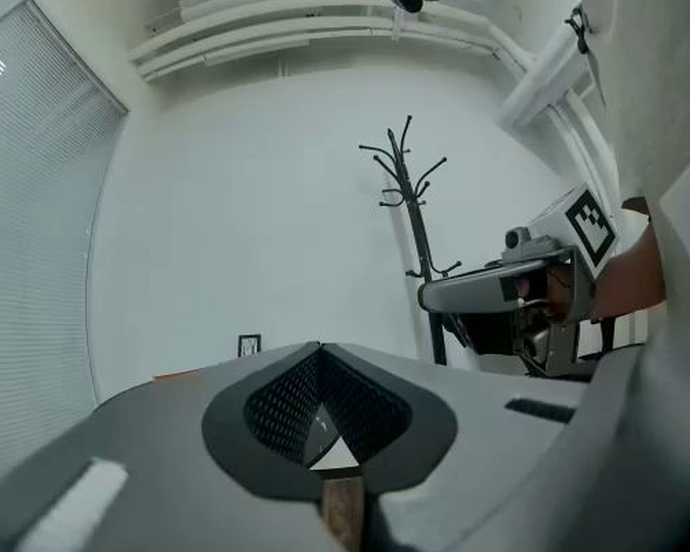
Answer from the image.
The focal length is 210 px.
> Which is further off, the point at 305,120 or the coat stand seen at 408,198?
The point at 305,120
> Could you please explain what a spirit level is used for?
A spirit level is used to check whether a surface is perfectly horizontal or vertical.
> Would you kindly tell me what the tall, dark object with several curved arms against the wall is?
It is a coat stand.
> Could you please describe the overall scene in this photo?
This is a wide-angle view of a room with pale walls and white pipes running near the ceiling. A large grey gripper fills the foreground, and another grey device carrying a black-and-white square marker is on the right. A dark stand with curved hooks is near the back wall, and a window with blinds is on the left.
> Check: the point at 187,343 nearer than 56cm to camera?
No
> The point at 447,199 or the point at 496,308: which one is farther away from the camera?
The point at 447,199
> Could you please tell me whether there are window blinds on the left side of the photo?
Yes, there are window blinds along the left side.
